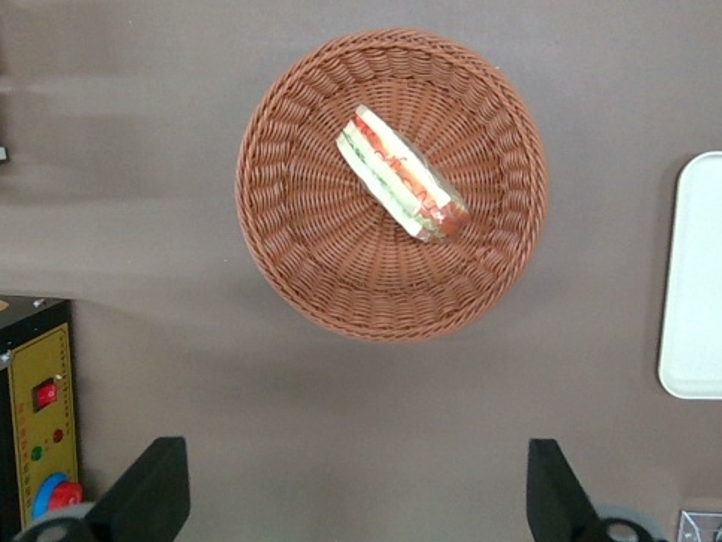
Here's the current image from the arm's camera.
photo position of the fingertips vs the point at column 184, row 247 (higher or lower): Lower.
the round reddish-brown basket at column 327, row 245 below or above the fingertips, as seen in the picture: Above.
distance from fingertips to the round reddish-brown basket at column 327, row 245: 17 inches.
